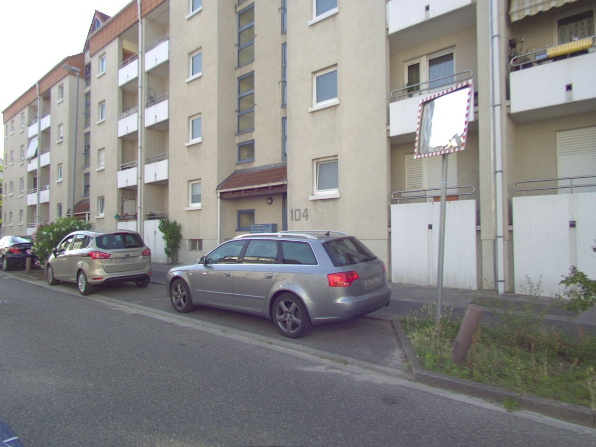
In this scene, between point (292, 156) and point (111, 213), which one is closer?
point (292, 156)

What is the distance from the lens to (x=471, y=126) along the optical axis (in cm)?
500

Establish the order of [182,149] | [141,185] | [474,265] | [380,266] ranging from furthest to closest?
1. [141,185]
2. [182,149]
3. [474,265]
4. [380,266]

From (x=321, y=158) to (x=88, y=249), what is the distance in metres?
6.97

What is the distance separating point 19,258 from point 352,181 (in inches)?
520

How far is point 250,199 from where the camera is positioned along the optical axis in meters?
14.9

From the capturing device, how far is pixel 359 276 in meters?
5.04

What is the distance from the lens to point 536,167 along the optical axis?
928 cm

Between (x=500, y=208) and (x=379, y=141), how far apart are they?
11.4 feet

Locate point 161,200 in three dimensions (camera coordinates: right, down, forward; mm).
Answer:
(-7146, -1155, 19013)

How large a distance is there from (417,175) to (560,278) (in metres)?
4.44

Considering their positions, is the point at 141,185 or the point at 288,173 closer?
the point at 288,173

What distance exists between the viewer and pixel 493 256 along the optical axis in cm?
870

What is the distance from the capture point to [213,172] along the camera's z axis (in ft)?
48.5

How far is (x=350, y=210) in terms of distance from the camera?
10903 mm

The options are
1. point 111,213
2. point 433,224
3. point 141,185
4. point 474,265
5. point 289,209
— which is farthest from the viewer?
point 111,213

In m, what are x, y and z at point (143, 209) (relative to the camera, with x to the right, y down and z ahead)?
(-7.74, -0.67, 18.24)

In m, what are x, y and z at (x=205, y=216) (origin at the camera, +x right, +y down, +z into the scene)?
(-3.80, -0.27, 15.03)

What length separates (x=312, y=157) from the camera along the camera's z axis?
11803 mm

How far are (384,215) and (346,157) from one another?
206 centimetres

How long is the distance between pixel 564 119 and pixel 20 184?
37692mm

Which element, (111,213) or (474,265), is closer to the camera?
(474,265)

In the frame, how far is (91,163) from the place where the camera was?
22.0m
